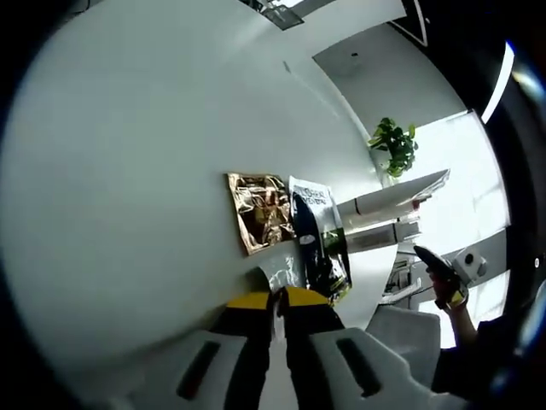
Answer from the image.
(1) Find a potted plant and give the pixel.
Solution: (394, 146)
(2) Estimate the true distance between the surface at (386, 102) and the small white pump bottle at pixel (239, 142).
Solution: I can't tell, because I don't see any small white pump bottle.
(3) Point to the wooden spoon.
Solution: I don't see any wooden spoon in this image.
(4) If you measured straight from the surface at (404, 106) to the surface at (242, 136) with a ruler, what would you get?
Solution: approx. 293.9 cm
